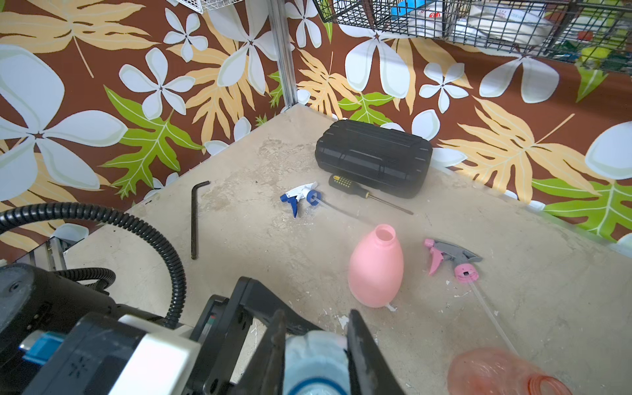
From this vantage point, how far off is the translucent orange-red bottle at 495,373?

That's 231 mm.

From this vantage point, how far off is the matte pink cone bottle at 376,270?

That's 292 mm.

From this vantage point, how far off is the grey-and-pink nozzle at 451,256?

That's 383 mm.

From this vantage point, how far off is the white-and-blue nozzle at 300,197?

That's 499 mm.

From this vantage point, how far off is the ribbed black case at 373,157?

That's 476 mm.

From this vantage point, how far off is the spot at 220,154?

That's 640 mm.

